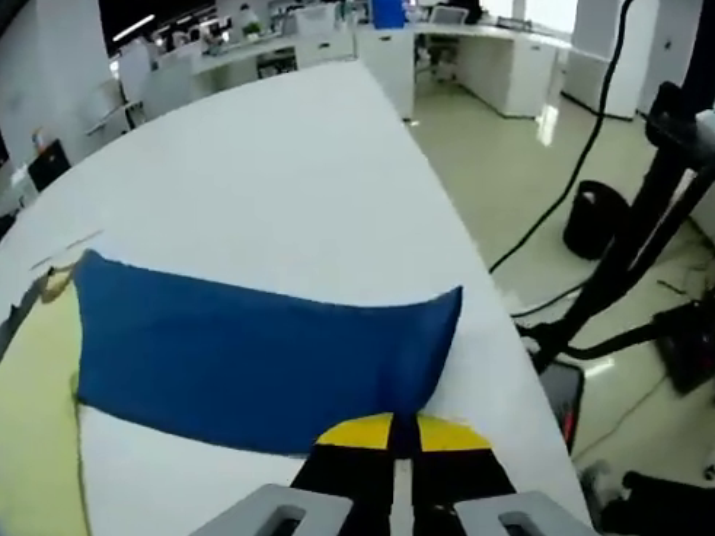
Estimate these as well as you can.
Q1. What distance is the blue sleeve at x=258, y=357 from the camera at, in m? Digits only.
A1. 0.185

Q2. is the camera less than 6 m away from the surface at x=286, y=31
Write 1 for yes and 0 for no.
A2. 1

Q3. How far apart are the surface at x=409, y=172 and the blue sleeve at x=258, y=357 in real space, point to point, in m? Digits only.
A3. 0.229

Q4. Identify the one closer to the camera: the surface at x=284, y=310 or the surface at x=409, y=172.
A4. surface at x=284, y=310

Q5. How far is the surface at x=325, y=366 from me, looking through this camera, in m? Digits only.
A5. 0.176

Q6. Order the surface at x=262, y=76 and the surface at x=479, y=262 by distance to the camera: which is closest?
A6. surface at x=479, y=262

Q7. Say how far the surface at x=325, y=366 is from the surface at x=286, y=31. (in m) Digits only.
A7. 3.953

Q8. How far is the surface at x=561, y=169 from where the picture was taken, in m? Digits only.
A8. 1.583

